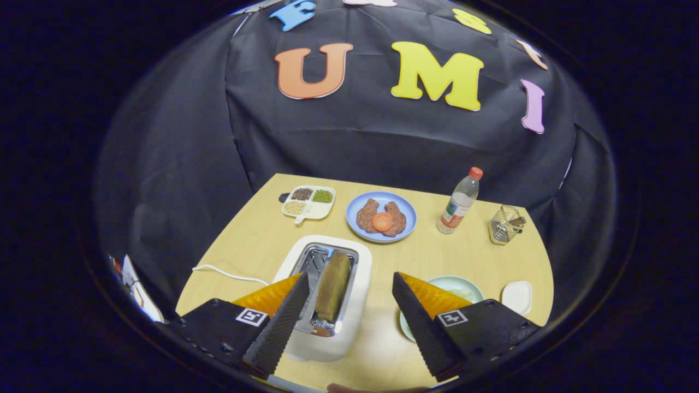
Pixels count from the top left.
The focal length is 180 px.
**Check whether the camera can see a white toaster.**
yes

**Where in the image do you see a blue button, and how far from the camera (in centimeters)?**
not in the image

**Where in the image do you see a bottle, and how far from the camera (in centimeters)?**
(460, 201), 38.2 cm

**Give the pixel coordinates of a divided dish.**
(308, 202)

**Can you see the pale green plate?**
yes

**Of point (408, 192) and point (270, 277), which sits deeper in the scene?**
point (408, 192)

